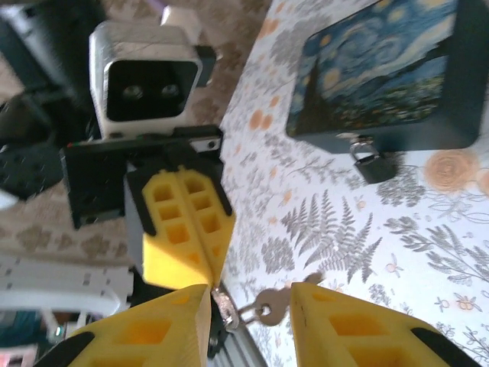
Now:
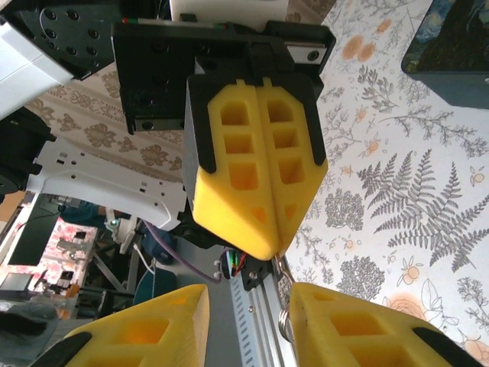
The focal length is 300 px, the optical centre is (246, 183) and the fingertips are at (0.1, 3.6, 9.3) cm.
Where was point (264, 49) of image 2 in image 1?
[175, 147]
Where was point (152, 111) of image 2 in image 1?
[96, 206]
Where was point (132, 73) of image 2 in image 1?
[79, 180]
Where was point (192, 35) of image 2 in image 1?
[121, 146]
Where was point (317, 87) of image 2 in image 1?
[217, 165]
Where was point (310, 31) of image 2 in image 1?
[205, 129]
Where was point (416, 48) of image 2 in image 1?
[292, 119]
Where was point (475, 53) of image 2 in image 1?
[325, 119]
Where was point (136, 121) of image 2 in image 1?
[81, 218]
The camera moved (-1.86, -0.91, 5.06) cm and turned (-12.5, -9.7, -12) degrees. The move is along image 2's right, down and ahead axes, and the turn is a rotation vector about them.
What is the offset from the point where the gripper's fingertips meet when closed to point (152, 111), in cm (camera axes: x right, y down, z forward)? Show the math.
Same point in image 1: (96, 206)
Lens distortion: small
Without the rotation = (96, 206) rotated by (12.5, 9.7, 12) degrees = (158, 116)
Shift in x = 158 - 152 = 6 px, too small to triangulate
Depth ≈ 14.5 cm
Right of the camera = (x - centre x) × depth / focal length = (152 - 246) × 14.5 / 300 = -4.5 cm
Down from the camera = (y - centre y) × depth / focal length = (111 - 183) × 14.5 / 300 = -3.5 cm
Offset = (right, down, depth) - fingertips = (-4.5, -3.5, 14.5) - (0.1, 3.6, 9.3) = (-4.6, -7.1, 5.2) cm
Would closing now pinch that exact spot? no
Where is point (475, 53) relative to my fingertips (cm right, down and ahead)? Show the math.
Same point in image 1: (325, 119)
Lens distortion: small
Without the rotation = (325, 119) rotated by (12.5, 9.7, 12) degrees = (411, 66)
Shift in x = 411 - 475 = -64 px
Pixels from centre = 411 - 246 = 165 px
Depth = (focal length × move right - pixels from centre × move ahead) / shift = (300 × (-1.86) - 165 × 5.06) / (-64) = (-558 - 834.9) / (-64) = -1392.9 / (-64) = 21.8 cm
Right of the camera ≈ 16.9 cm
Down from the camera ≈ -9.6 cm
Offset = (right, down, depth) - fingertips = (16.9, -9.6, 21.8) - (0.1, 3.6, 9.3) = (16.8, -13.2, 12.5) cm
Would closing now pinch that exact spot? no
